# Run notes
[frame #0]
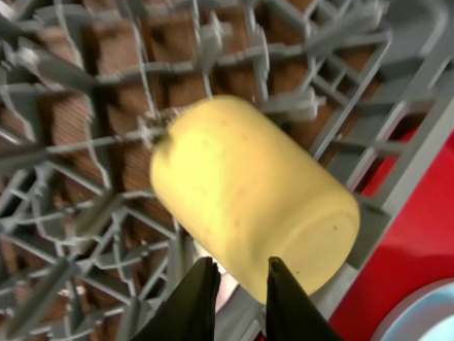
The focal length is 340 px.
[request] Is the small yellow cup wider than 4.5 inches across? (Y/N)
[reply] N
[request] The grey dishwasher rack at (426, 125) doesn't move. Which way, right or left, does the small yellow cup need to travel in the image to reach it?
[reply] right
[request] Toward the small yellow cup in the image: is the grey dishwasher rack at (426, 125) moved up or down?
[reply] down
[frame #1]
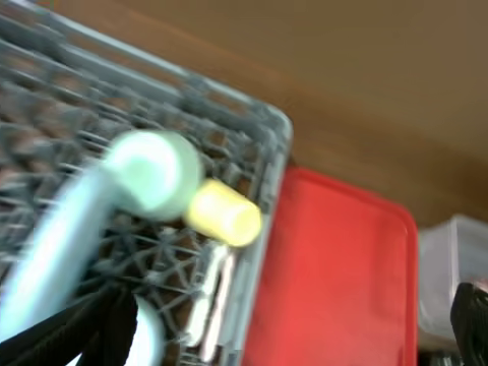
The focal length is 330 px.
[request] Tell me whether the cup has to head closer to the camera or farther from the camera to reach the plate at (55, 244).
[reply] closer
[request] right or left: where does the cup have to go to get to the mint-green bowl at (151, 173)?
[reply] left
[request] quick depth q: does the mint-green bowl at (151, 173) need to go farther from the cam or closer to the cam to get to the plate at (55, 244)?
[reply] closer
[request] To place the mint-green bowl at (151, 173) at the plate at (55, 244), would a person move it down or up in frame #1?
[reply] down
